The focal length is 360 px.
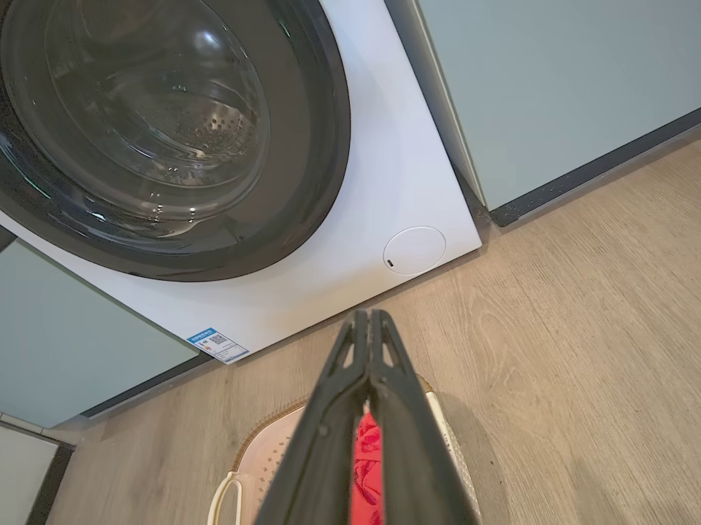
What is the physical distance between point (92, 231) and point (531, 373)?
0.662m

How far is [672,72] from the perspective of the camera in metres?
0.491

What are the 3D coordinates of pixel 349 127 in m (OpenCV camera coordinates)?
(-0.002, -0.167, 0.442)

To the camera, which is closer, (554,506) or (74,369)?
(554,506)

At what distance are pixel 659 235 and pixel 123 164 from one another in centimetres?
79.8

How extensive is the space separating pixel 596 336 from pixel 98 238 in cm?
72.5

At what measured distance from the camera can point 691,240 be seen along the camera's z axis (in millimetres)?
491

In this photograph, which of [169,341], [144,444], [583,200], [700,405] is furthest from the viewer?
[144,444]

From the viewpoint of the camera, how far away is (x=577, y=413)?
438 millimetres

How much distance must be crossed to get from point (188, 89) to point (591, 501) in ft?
2.219

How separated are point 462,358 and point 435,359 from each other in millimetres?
45

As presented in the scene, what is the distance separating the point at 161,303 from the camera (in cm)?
66.0

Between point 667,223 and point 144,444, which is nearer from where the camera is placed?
point 667,223

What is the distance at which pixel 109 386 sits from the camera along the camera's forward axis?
84.7 cm

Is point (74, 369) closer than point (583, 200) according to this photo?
No

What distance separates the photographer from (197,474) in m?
0.698

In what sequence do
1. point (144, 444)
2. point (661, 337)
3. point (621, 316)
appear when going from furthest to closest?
point (144, 444), point (621, 316), point (661, 337)

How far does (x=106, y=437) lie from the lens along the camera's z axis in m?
0.952

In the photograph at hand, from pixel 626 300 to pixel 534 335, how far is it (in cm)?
13.3

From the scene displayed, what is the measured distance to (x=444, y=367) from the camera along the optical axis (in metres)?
0.573

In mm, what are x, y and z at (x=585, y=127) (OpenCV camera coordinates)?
(361, -208, 533)

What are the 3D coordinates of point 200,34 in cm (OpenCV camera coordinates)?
(-17.0, -25.8, 40.3)

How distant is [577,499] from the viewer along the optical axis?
0.387 metres
